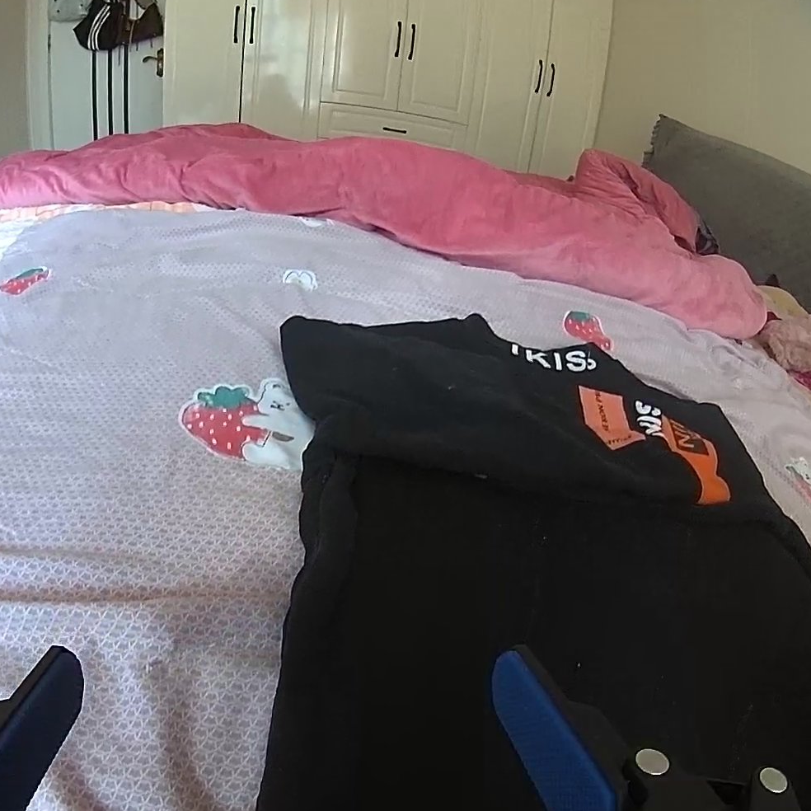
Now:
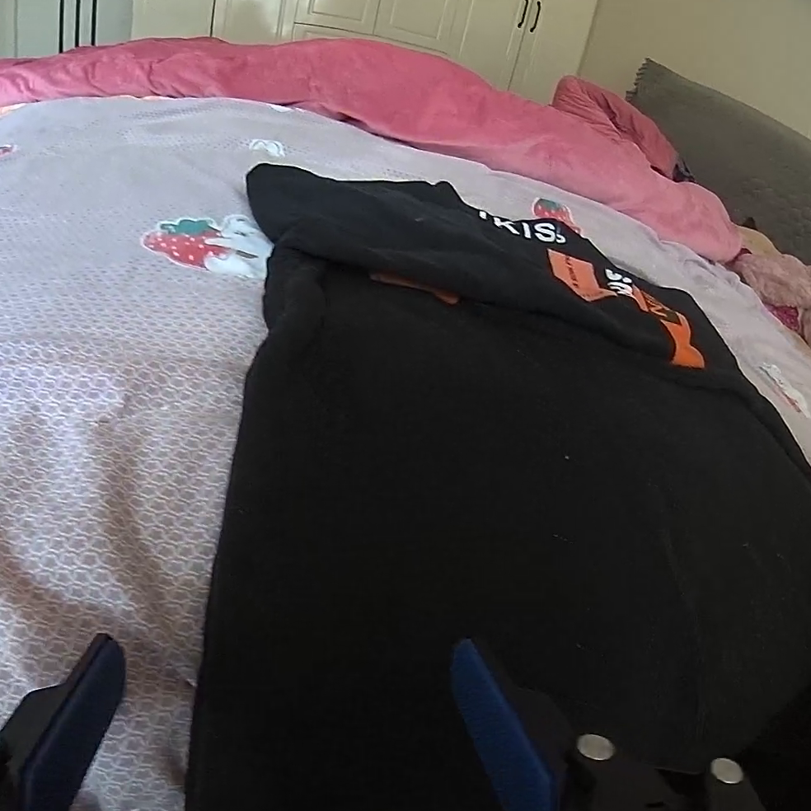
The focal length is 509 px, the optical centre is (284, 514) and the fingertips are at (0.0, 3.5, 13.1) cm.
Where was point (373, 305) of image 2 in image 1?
[404, 513]
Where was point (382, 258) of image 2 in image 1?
[414, 449]
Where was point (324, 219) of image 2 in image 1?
[357, 406]
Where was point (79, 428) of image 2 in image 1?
[135, 670]
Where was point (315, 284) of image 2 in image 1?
[348, 497]
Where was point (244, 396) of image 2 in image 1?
[283, 635]
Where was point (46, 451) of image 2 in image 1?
[107, 687]
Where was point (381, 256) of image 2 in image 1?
[412, 447]
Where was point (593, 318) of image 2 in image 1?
[619, 480]
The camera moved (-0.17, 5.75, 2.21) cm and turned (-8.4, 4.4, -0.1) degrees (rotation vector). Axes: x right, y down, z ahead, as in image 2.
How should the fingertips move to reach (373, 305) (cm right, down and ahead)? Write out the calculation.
In image 1: (404, 513)
Lens distortion: too large to triangulate
Depth: about 20.7 cm
Right of the camera: about 3.9 cm
Down from the camera: about -9.1 cm
From the fingertips = (right, down, depth) - fingertips = (3.9, -9.1, 20.7) - (0.0, 3.5, 13.1) = (3.9, -12.6, 7.6) cm
If I closed now, would that point be between the fingertips? no
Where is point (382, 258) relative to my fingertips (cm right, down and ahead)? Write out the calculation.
In image 1: (414, 449)
Lens distortion: too large to triangulate
Depth: about 22.8 cm
Right of the camera: about 4.9 cm
Down from the camera: about -12.8 cm
From the fingertips = (right, down, depth) - fingertips = (4.9, -12.8, 22.8) - (0.0, 3.5, 13.1) = (4.9, -16.3, 9.7) cm
If I closed now, would that point be between the fingertips? no
